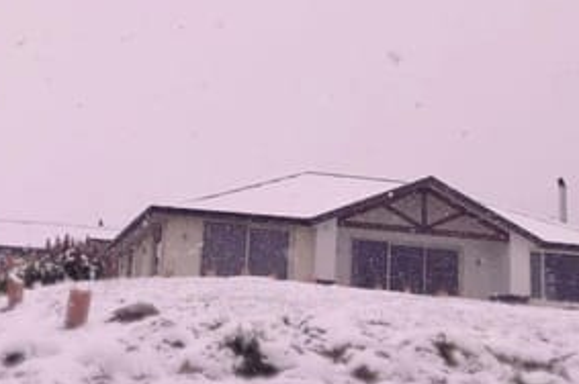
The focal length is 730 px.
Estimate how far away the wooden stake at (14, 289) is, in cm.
674.6
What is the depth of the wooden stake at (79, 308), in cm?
590.6
